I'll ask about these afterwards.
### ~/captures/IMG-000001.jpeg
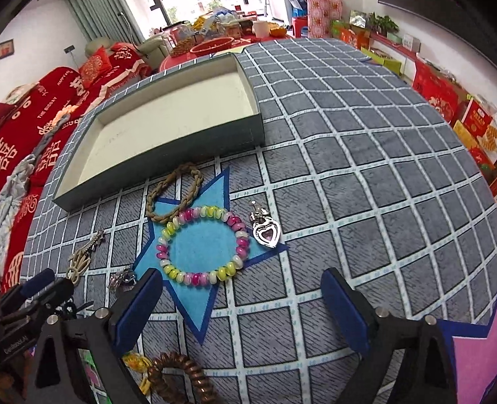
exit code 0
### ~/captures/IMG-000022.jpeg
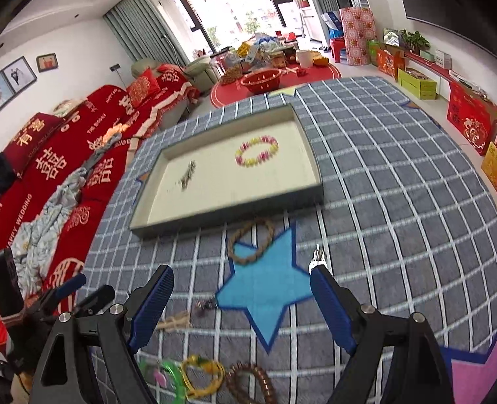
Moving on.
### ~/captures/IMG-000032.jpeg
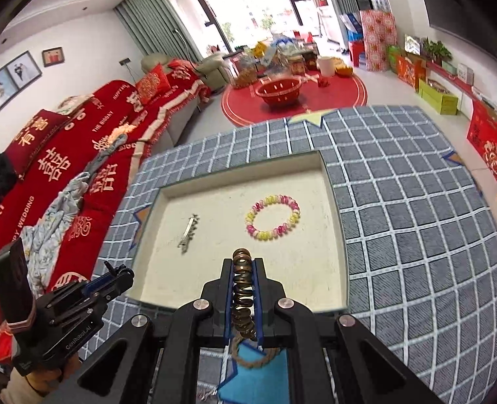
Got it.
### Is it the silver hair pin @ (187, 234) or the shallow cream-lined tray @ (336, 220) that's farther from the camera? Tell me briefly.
The silver hair pin lies farther out.

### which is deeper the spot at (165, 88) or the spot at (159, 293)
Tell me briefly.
Farther: the spot at (165, 88)

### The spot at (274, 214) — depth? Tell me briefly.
That's 10.5 inches.

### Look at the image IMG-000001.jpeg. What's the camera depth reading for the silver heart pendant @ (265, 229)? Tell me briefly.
5.5 inches, roughly.

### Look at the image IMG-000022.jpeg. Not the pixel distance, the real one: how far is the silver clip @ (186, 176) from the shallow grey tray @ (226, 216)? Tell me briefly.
Roughly 5.8 inches in a straight line.

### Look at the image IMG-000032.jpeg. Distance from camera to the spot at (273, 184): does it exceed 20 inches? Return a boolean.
false

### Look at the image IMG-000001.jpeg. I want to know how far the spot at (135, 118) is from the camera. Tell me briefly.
Around 10.8 inches.

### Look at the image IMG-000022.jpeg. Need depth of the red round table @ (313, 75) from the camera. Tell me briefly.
Roughly 30.1 inches.

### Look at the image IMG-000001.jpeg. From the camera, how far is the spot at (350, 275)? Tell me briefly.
About 4.5 inches from the camera.

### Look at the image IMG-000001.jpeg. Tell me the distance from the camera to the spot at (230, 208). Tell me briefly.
Its depth is about 6.2 inches.

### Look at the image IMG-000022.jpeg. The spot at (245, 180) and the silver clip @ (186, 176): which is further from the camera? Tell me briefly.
The silver clip @ (186, 176) sits farther back.

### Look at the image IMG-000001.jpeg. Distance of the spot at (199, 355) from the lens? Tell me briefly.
It's about 4.0 inches away.

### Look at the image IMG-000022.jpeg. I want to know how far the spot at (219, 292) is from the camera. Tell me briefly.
The spot at (219, 292) sits about 8.0 inches away.

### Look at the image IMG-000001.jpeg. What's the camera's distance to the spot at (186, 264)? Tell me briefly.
Maybe 5.4 inches.

